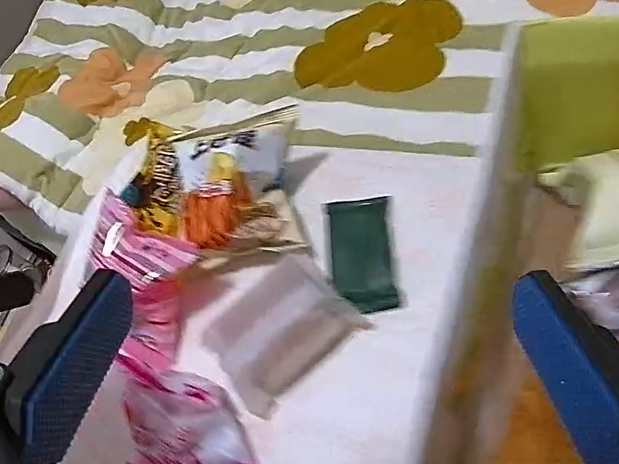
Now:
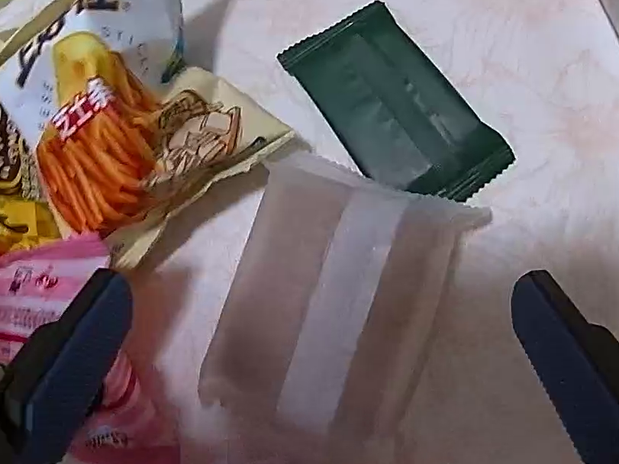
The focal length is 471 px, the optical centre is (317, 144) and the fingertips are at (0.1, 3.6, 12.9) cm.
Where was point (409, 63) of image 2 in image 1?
[379, 237]
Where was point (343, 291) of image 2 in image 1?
[277, 317]
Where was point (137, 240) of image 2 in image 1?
[214, 258]
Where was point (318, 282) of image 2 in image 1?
[271, 309]
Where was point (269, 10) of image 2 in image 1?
[333, 176]
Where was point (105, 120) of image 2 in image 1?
[224, 199]
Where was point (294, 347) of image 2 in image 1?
[244, 333]
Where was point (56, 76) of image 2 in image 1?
[210, 167]
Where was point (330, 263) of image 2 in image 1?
[280, 304]
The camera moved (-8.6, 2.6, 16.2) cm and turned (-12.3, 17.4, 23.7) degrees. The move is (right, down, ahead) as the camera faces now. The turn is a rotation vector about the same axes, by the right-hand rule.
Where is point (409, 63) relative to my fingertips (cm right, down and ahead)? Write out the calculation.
Same point in image 1: (379, 237)
Lens distortion: small
Without the rotation = (379, 237) rotated by (12.3, -17.4, -23.7) degrees = (250, 134)
Shift in x = 250 - 409 = -159 px
Pixels from centre = 250 - 317 = -67 px
Depth = (focal length × move right - pixels from centre × move ahead) / shift = (471 × (-8.6) - (-67) × 16.2) / (-159) = (-4050.6 - (-1085.4)) / (-159) = -2965.2 / (-159) = 18.6 cm
Right of the camera = (x - centre x) × depth / focal length = (409 - 317) × 18.6 / 471 = 3.6 cm
Down from the camera = (y - centre y) × depth / focal length = (63 - 144) × 18.6 / 471 = -3.2 cm
Offset = (right, down, depth) - fingertips = (3.6, -3.2, 18.6) - (0.1, 3.6, 12.9) = (3.5, -6.8, 5.7) cm
Between the fingers? no
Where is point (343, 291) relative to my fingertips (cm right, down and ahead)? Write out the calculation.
Same point in image 1: (277, 317)
Lens distortion: small
Without the rotation = (277, 317) rotated by (12.3, -17.4, -23.7) degrees = (190, 248)
Shift in x = 190 - 343 = -153 px
Pixels from centre = 190 - 317 = -127 px
Depth = (focal length × move right - pixels from centre × move ahead) / shift = (471 × (-8.6) - (-127) × 16.2) / (-153) = (-4050.6 - (-2057.4)) / (-153) = -1993.2 / (-153) = 13.0 cm
Right of the camera = (x - centre x) × depth / focal length = (343 - 317) × 13.0 / 471 = 0.7 cm
Down from the camera = (y - centre y) × depth / focal length = (291 - 144) × 13.0 / 471 = 4.1 cm
Offset = (right, down, depth) - fingertips = (0.7, 4.1, 13.0) - (0.1, 3.6, 12.9) = (0.6, 0.5, 0.1) cm
Between the fingers? yes
